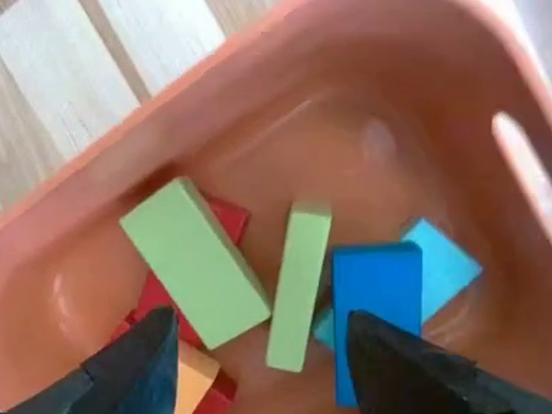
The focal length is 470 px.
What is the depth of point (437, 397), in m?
0.069
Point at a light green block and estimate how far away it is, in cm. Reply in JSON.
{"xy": [175, 231], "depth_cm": 17.3}
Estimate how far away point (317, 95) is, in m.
0.175
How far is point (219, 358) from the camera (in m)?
0.212
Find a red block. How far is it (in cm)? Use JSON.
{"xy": [216, 403], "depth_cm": 19.9}
